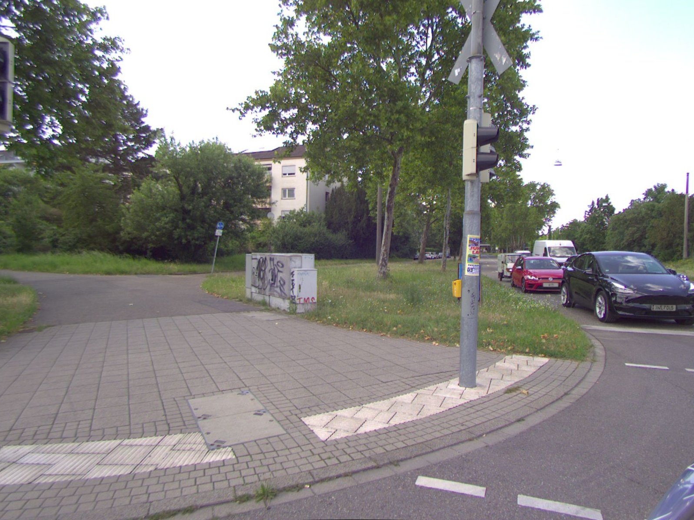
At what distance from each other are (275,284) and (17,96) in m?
8.58

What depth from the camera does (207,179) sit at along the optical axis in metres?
30.1

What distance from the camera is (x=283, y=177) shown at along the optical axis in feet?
179

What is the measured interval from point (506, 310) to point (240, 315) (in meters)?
6.09

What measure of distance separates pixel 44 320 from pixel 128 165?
3414 cm

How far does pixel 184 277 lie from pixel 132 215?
1029cm

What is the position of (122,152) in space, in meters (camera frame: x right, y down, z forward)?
(-20.16, -9.31, 38.96)

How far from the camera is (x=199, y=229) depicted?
27762 millimetres

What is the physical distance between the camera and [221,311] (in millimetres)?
10673

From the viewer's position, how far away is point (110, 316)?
1002 centimetres

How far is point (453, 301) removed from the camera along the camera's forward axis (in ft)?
38.4

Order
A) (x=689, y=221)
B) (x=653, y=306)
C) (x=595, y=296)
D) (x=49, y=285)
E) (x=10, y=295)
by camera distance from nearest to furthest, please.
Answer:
(x=653, y=306), (x=595, y=296), (x=10, y=295), (x=49, y=285), (x=689, y=221)

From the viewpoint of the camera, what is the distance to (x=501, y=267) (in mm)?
25064

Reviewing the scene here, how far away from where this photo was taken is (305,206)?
2102 inches

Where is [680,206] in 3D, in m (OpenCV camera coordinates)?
(41.46, -6.41, 52.60)

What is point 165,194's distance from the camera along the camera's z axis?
93.2 feet

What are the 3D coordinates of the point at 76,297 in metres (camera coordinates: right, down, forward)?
(-8.29, 1.10, 13.37)

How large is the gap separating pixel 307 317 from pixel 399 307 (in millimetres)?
2382

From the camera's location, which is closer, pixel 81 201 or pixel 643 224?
pixel 81 201

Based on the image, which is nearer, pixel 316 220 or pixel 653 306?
pixel 653 306

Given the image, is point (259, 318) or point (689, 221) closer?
point (259, 318)

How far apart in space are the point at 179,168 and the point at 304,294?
19228 mm

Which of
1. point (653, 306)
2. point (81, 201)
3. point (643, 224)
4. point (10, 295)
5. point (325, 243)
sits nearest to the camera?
point (653, 306)
